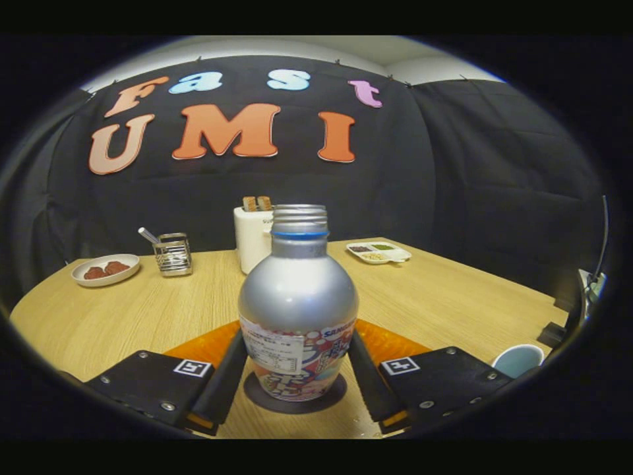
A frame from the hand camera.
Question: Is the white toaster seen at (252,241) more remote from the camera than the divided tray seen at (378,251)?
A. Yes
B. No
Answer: B.

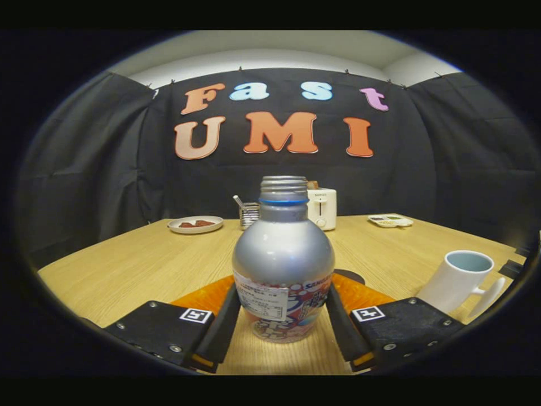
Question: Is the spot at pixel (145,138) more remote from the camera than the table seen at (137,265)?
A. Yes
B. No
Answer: A.

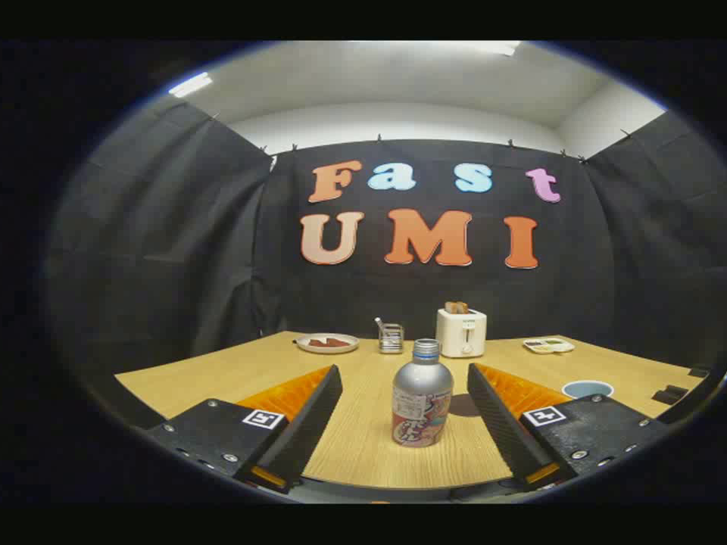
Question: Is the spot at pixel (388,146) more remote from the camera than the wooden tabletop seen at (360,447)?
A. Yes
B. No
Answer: A.

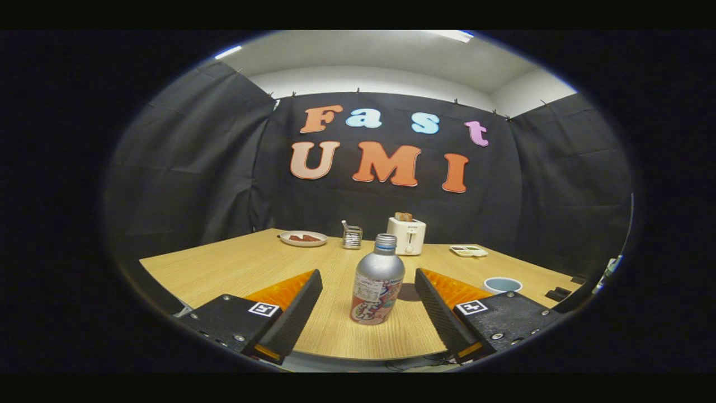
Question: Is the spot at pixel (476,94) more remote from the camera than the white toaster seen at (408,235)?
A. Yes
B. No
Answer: A.

